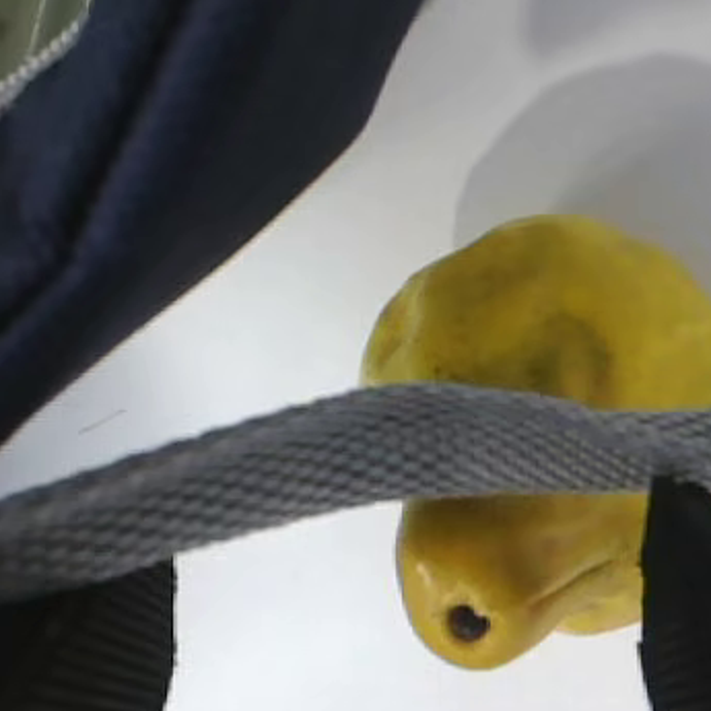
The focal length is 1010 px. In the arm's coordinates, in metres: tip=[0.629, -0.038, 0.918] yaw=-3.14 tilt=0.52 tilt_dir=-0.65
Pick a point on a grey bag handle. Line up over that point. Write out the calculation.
Grey bag handle: pixel (429, 452)
Going straight down, the gripper lands at: (450, 517)
Offset right in the picture ~ 0.007 m, after correcting for the viewing angle (in raw pixels, the point is left of the landing spot)
Offset up in the picture ~ 0.015 m
Picture right, in the arm's axes = (cos(yaw), sin(yaw)) = (cos(-3.14), sin(-3.14)) = (-1.000, -0.002)
Picture up, in the arm's axes = (-sin(yaw), cos(yaw)) = (0.002, -1.000)
Move = offset right * picture right + offset up * picture up = 0.007 * (-1.000, -0.002) + 0.015 * (0.002, -1.000) = (-0.007, -0.015) m
Target = tip + move = (0.629, -0.038) + (-0.007, -0.015) = (0.622, -0.053) m
Length of the move = sqrt((-0.007)**2 + (-0.015)**2) = 0.017 m
Lined up before moving (within 0.02 m)? 0.017 < 0.02, so yes
